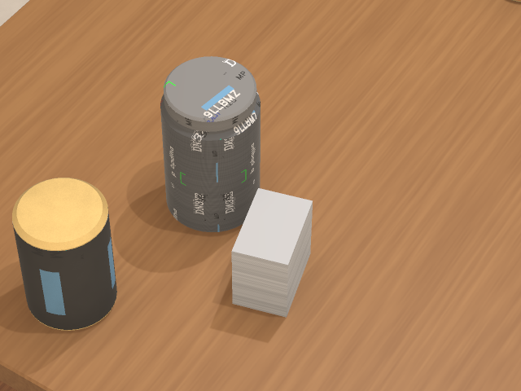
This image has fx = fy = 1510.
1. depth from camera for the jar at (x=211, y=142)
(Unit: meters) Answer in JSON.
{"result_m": 1.20}
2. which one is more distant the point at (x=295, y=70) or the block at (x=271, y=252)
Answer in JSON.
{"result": "point at (x=295, y=70)"}
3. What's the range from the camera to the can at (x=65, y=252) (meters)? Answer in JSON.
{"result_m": 1.15}
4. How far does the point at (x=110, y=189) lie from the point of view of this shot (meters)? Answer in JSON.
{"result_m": 1.33}
